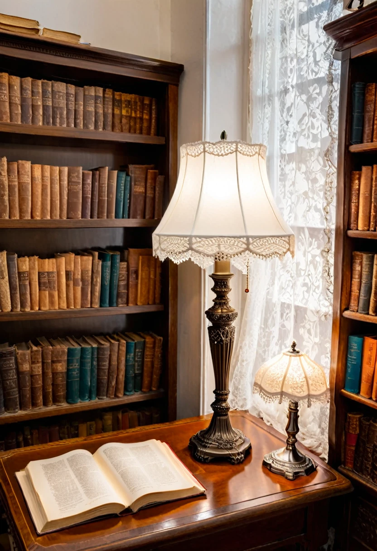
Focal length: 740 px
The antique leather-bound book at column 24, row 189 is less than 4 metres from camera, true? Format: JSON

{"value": true}

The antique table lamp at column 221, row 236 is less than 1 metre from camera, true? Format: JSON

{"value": false}

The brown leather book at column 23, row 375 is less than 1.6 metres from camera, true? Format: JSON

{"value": false}

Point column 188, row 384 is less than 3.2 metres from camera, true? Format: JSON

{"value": true}

